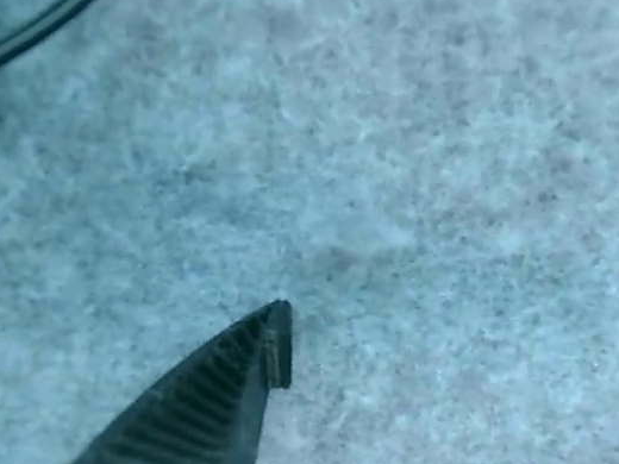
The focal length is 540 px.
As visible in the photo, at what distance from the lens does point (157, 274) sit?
11.8 cm

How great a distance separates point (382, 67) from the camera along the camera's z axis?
108 mm

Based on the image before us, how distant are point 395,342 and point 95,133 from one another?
78mm

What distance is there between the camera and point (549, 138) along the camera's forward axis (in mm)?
111

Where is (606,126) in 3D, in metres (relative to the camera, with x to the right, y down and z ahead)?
(0.062, -0.022, 0.110)

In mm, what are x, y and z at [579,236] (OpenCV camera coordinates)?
(59, 1, 115)

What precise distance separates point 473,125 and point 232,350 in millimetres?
67

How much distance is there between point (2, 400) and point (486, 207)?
0.115 meters

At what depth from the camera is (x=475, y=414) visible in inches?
4.86

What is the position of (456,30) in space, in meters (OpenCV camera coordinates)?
(0.030, -0.041, 0.107)

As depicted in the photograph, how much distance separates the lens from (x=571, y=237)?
11.5cm

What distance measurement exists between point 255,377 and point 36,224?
0.187 ft

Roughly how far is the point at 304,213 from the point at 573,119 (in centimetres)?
6.0

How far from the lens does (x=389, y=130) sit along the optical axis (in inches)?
4.37

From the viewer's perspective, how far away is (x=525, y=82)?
0.109 meters

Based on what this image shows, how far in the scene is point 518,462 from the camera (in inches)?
4.95

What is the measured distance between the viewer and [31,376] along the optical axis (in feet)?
0.402
